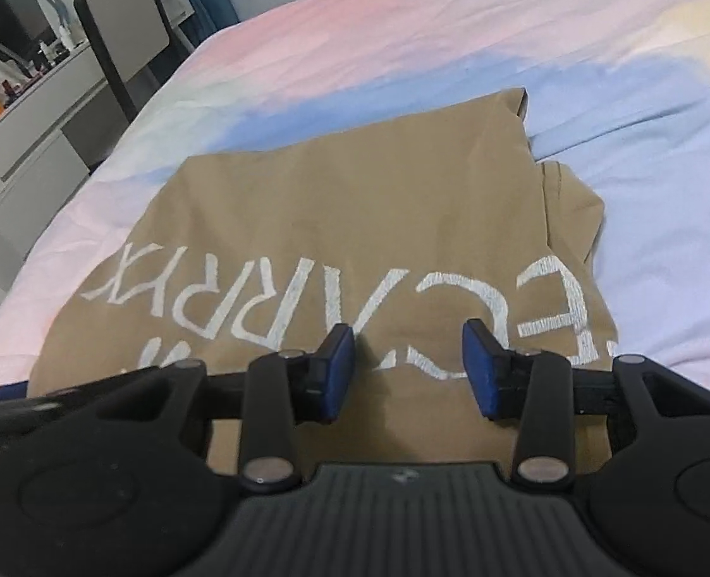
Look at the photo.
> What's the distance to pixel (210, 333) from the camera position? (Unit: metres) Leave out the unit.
0.179
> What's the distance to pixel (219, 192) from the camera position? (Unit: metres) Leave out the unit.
0.240
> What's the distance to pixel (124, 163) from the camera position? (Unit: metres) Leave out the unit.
0.497
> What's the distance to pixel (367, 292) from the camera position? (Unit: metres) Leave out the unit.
0.173
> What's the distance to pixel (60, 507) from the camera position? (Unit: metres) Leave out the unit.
0.048
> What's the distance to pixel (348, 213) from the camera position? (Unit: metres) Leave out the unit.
0.202
